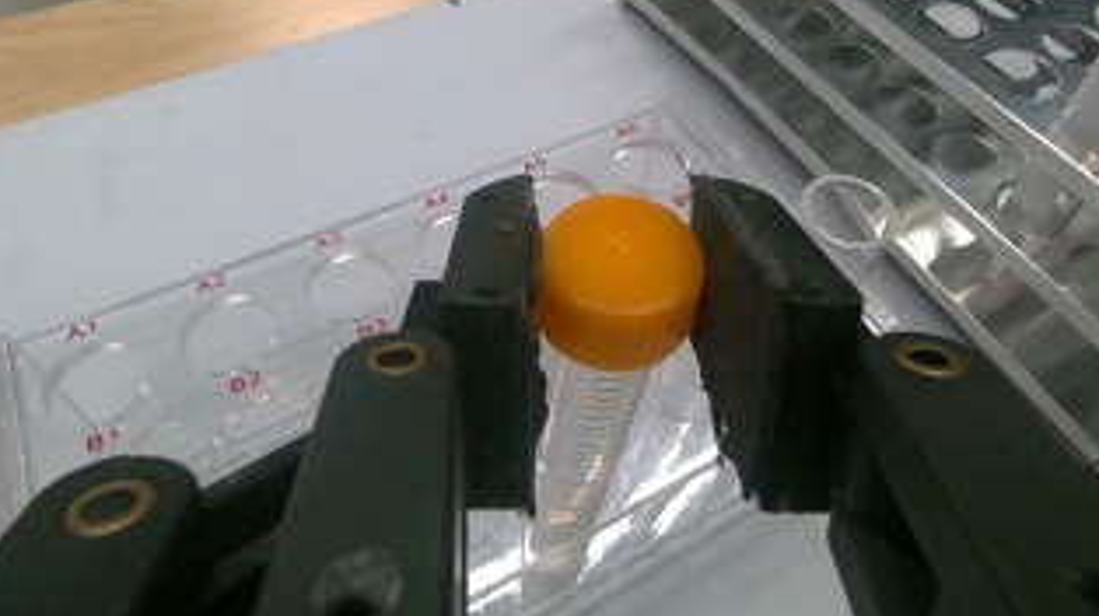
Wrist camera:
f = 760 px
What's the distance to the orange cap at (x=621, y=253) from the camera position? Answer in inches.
3.3
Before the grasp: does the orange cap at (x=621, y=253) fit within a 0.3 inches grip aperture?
No
